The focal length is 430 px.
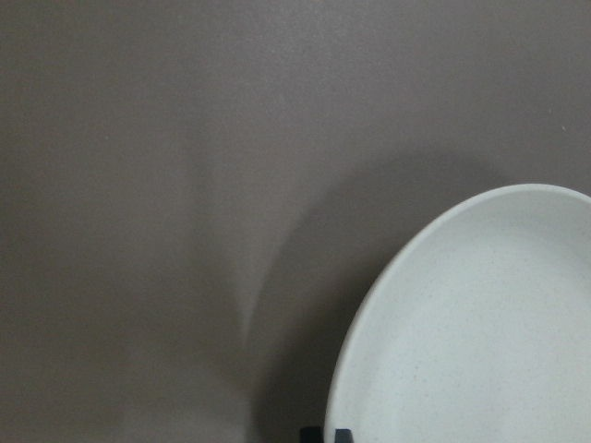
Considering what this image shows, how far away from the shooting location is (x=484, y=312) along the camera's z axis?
193mm

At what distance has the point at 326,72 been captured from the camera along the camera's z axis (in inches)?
7.01

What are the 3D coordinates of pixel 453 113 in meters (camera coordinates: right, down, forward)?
(0.075, -0.052, 0.204)

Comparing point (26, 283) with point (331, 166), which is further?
point (331, 166)

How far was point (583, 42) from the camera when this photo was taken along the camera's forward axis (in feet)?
0.79

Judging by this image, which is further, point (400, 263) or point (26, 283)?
point (400, 263)

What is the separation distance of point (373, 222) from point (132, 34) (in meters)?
0.12

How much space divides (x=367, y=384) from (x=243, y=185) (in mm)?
91

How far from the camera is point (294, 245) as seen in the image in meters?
0.17

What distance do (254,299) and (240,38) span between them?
0.329ft

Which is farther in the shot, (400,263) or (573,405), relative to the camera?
(573,405)

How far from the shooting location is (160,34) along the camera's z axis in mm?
154

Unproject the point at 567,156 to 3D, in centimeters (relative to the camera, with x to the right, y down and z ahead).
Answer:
(14.9, -3.7, 23.5)

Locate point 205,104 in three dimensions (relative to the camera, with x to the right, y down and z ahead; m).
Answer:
(-0.033, -0.044, 0.159)

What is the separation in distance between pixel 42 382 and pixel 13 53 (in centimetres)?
10.6

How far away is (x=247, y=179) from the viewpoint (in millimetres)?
164

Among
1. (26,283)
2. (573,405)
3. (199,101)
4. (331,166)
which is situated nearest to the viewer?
(26,283)

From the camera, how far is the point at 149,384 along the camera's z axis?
0.15m

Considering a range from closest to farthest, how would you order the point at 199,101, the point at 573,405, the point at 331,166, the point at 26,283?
the point at 26,283 < the point at 199,101 < the point at 331,166 < the point at 573,405

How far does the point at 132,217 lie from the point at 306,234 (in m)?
0.07

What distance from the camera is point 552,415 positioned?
20.5 cm

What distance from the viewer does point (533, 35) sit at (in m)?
0.23

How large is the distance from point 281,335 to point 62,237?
0.283 ft
